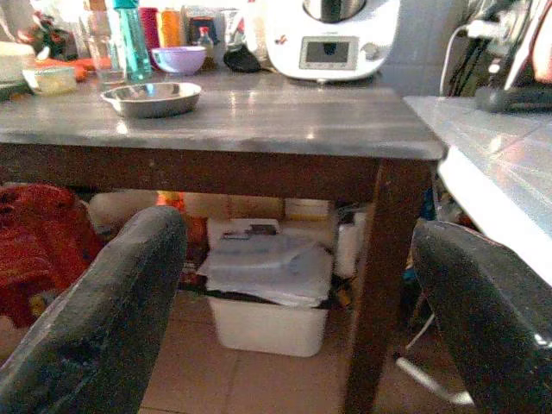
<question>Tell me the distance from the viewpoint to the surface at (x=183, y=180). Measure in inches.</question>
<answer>About 19.8 inches.</answer>
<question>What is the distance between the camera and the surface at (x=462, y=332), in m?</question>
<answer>About 0.077 metres.</answer>
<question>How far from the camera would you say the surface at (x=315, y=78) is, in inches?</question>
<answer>About 30.1 inches.</answer>
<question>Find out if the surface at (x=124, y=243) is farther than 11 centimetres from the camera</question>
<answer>No.</answer>
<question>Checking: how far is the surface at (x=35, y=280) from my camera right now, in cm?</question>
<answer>About 82.6 centimetres.</answer>
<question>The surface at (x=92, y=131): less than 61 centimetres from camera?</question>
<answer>Yes.</answer>
